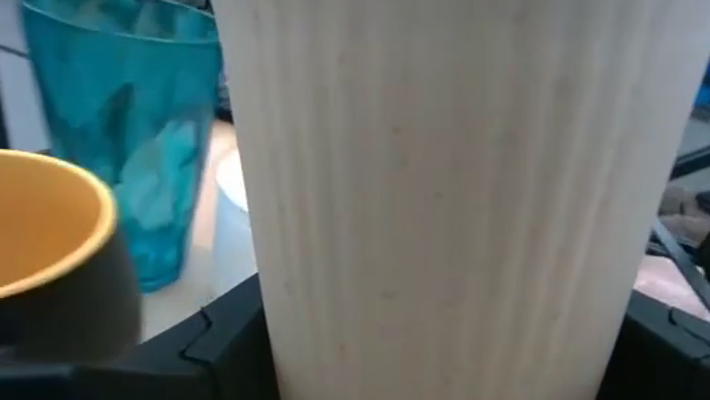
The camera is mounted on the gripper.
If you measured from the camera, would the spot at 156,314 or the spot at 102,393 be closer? The spot at 102,393.
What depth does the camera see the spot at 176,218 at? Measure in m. 0.261 meters.
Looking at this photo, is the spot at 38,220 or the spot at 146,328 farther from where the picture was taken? The spot at 146,328.
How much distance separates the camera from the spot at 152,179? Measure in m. 0.236 meters.
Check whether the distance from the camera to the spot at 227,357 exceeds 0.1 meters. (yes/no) No.
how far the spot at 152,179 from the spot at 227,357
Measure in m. 0.195 meters.
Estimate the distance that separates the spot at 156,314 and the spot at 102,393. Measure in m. 0.252 meters.
